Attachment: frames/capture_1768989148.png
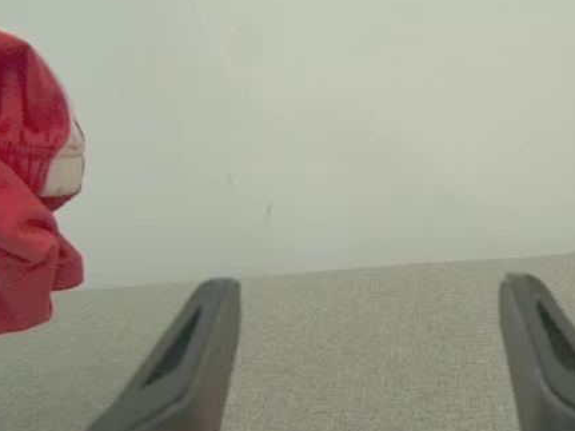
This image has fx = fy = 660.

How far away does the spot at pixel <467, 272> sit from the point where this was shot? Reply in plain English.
By my estimate, the spot at pixel <467, 272> is 46.6 centimetres from the camera.
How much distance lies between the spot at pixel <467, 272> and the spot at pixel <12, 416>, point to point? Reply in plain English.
The spot at pixel <467, 272> and the spot at pixel <12, 416> are 30.4 centimetres apart.
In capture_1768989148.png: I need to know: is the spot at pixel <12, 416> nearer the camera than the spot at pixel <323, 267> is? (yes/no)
Yes
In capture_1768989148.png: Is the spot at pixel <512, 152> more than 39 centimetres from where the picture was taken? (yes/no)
Yes
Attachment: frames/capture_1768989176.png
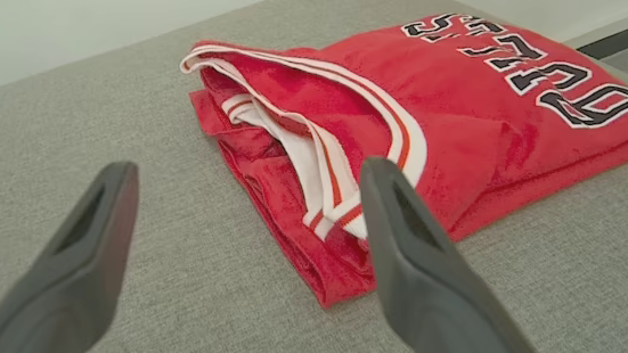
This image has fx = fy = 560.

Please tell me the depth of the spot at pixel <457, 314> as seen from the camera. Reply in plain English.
The spot at pixel <457, 314> sits 7.7 centimetres from the camera.
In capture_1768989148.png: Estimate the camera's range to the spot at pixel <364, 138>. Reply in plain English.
The range from the camera to the spot at pixel <364, 138> is 63.2 centimetres.
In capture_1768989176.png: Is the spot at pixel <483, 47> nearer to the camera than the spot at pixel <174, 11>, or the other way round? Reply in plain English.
Comparing the spot at pixel <174, 11> and the spot at pixel <483, 47>, the smaller distance from the camera belongs to the spot at pixel <483, 47>.
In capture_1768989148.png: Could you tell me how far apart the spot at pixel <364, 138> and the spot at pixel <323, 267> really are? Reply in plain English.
The estimated distance from the spot at pixel <323, 267> to the spot at pixel <364, 138> is 14.3 centimetres.
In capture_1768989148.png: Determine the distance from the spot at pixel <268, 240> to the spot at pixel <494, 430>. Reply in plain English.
Measured point to point, the spot at pixel <268, 240> and the spot at pixel <494, 430> are 41.7 centimetres apart.
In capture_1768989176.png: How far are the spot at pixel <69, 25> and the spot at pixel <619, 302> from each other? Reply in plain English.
The segment joining the spot at pixel <69, 25> and the spot at pixel <619, 302> has a length of 59.5 centimetres.
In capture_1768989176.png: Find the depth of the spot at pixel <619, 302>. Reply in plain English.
The spot at pixel <619, 302> appears at a camera distance of 22.2 centimetres.
